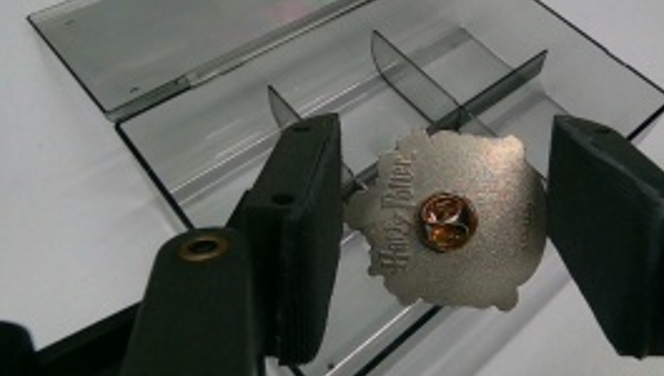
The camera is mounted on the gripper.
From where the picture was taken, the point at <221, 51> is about 280 millimetres away.
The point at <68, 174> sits 246 millimetres from the camera.
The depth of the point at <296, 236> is 76 millimetres.
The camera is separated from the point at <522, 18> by 249 millimetres.
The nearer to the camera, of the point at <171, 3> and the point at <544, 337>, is the point at <544, 337>.
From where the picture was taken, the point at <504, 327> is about 205 millimetres away.
